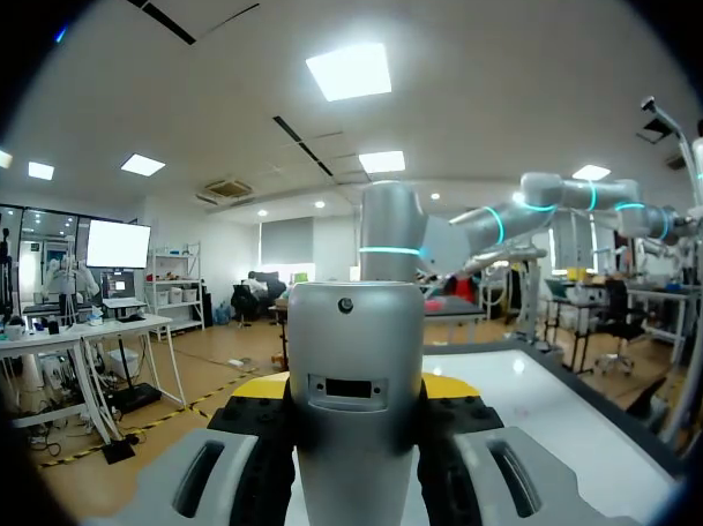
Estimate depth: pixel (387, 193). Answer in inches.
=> about 14.5 inches
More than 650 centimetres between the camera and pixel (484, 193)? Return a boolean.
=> false
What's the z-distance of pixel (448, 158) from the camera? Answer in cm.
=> about 310.8 centimetres
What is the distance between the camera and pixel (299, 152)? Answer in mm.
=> about 2948 millimetres
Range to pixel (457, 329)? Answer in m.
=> about 3.713 metres
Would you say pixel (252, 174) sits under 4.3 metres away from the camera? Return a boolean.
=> true
